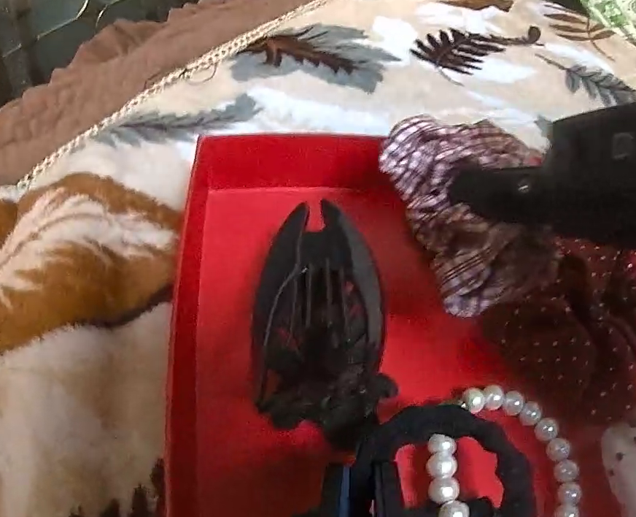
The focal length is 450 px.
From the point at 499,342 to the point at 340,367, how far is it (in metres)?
0.077

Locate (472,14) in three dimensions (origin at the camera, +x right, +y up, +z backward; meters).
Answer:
(0.168, 0.299, -0.455)

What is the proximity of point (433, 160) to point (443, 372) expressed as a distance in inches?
3.21

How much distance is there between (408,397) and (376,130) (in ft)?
0.616

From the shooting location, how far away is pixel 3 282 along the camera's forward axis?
0.168 m

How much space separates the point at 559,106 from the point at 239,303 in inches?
13.85

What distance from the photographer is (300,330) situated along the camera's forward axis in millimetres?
144

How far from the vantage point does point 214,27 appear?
38.0 cm

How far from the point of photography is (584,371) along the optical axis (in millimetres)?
145

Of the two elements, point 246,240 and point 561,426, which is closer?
point 561,426

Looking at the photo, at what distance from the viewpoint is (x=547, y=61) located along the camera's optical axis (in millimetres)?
400

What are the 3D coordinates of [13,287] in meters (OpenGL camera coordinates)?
(-0.134, -0.004, -0.164)

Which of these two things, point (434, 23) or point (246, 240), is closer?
point (246, 240)

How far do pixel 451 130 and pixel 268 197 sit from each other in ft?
0.321

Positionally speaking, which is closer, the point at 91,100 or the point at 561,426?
the point at 561,426

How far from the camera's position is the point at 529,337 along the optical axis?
0.528ft

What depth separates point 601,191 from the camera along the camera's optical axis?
0.078 meters

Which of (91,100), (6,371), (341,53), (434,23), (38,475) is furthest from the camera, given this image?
(434,23)

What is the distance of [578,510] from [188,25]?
1.537 ft

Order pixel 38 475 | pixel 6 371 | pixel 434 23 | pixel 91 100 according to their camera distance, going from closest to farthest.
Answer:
pixel 38 475 → pixel 6 371 → pixel 91 100 → pixel 434 23

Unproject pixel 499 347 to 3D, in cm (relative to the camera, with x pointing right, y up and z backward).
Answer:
(7.4, -3.4, -17.0)

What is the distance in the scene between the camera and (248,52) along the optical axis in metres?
0.349

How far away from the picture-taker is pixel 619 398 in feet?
0.440
